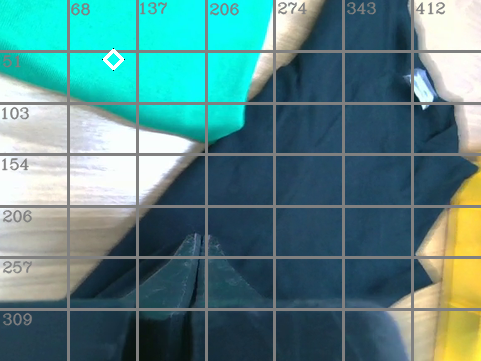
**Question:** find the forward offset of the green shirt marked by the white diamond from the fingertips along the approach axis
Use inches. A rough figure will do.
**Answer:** 3 inches.

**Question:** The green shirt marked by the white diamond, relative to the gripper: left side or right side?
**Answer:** Left.

